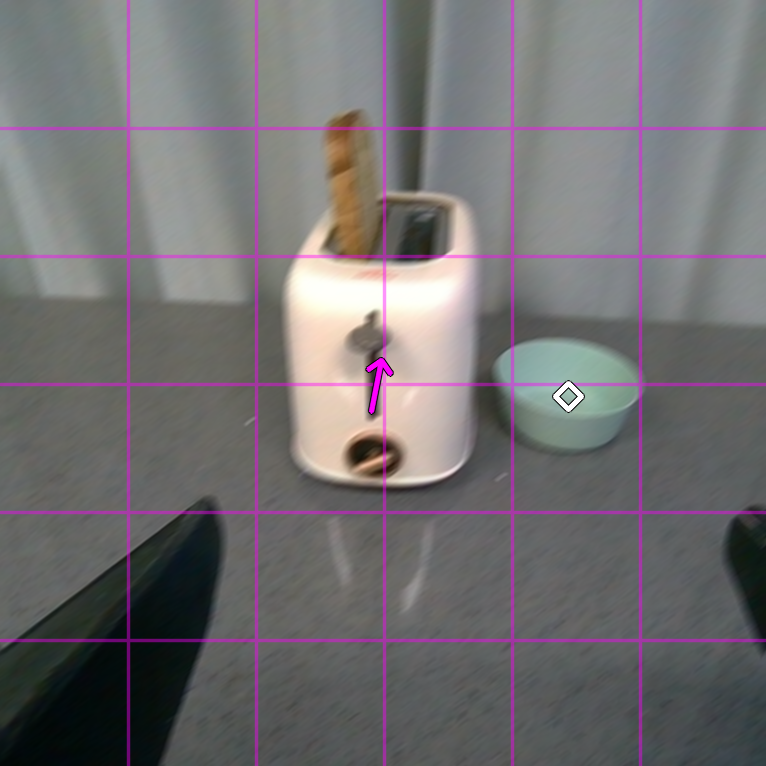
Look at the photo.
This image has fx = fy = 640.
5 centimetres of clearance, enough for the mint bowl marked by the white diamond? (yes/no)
No.

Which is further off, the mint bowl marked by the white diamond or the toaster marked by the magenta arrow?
The mint bowl.

